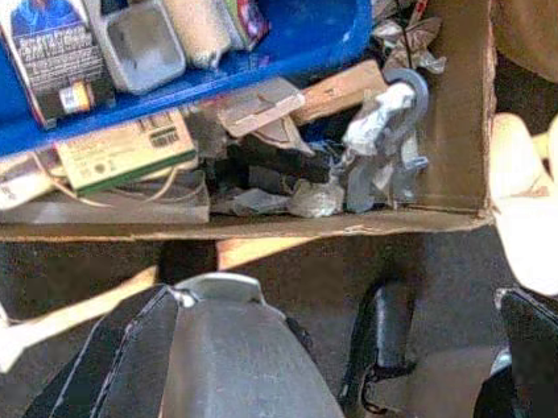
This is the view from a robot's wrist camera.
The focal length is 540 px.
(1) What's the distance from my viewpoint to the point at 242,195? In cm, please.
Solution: That's 56.6 cm.
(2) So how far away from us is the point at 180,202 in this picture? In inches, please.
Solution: I'd estimate 20.2 in.
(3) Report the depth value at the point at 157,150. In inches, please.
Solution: It's 18.9 in away.
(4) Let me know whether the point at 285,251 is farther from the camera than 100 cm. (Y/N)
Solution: N
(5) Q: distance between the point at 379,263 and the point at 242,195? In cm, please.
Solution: About 21.9 cm, straight-line.
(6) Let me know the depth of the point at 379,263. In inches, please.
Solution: It's roughly 26.8 in from the lens.
